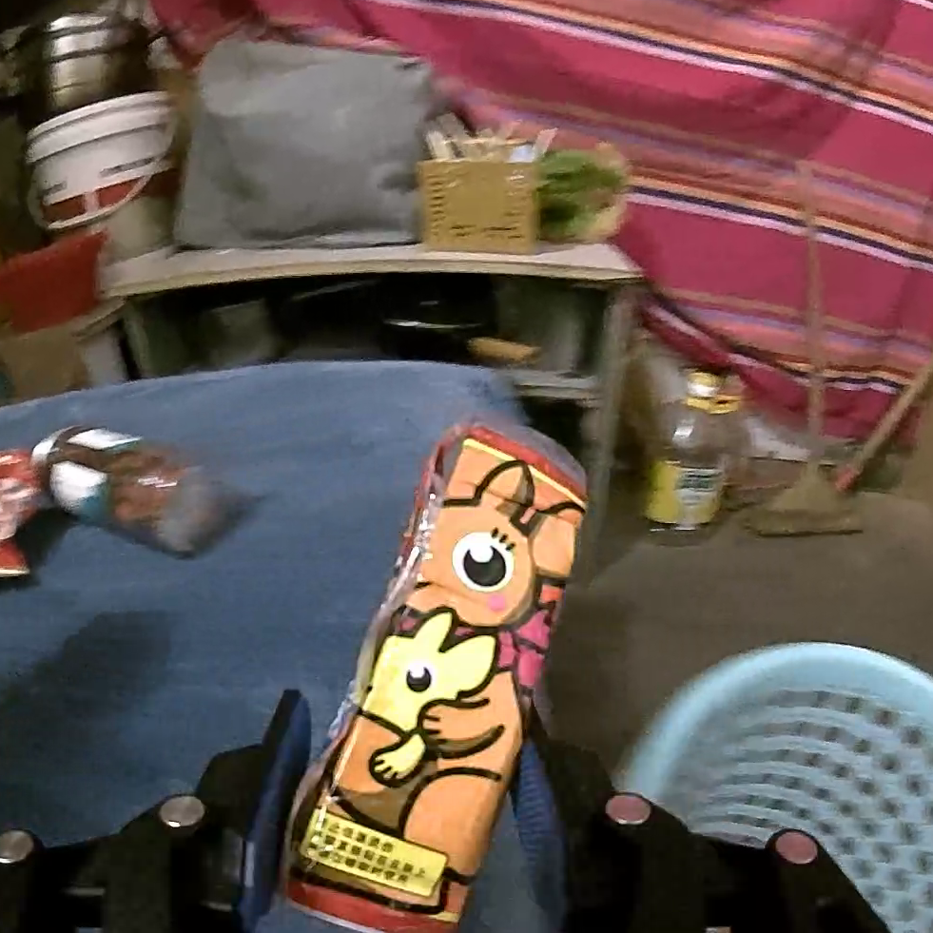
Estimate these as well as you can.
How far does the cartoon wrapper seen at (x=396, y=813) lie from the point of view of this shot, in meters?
0.091 meters.
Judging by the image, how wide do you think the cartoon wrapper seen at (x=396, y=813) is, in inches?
1.2 inches.
